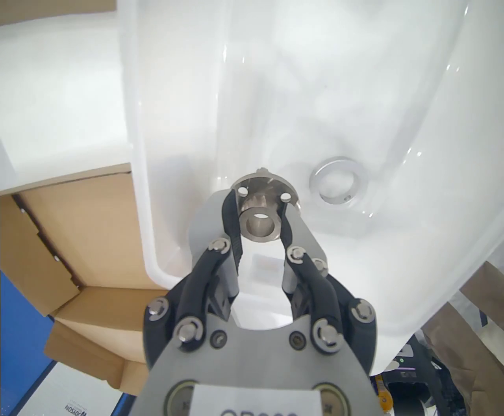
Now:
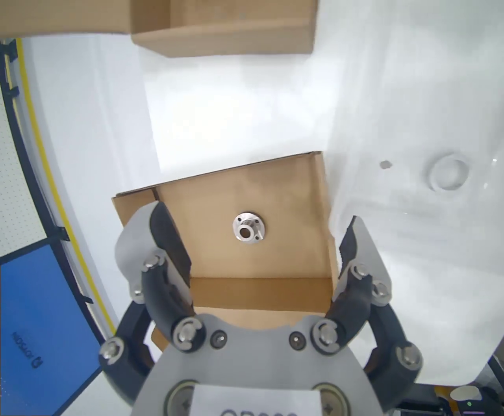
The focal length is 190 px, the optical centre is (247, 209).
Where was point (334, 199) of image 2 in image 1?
hidden
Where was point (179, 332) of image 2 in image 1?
on the gripper
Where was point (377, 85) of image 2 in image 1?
[238, 60]
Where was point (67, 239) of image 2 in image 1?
out of view
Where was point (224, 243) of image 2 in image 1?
[106, 253]
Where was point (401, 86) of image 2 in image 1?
[270, 62]
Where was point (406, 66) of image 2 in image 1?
[277, 29]
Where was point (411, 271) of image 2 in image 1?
hidden
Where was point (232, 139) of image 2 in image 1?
[79, 131]
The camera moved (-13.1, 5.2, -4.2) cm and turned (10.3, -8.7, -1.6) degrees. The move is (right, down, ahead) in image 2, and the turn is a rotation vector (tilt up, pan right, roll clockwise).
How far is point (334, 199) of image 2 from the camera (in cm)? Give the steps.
Match in image 1: hidden, so can't triangulate
Depth ≈ 25.6 cm
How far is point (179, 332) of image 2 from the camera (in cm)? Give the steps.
Match in image 1: it moves with the camera, so can't triangulate
Depth ≈ 6.0 cm
